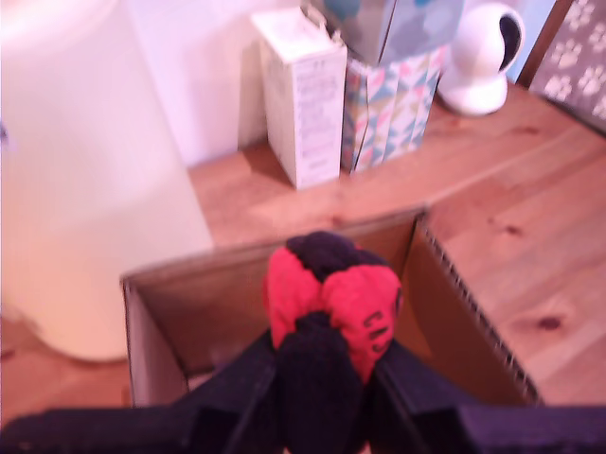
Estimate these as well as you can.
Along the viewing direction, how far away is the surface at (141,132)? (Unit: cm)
21.9 cm
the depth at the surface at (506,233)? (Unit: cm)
41.7 cm
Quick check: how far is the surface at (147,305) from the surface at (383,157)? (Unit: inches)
12.9 in
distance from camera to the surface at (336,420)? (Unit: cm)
8.5 cm
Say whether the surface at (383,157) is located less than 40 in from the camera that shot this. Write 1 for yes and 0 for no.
1
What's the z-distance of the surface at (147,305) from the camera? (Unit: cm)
22.8 cm
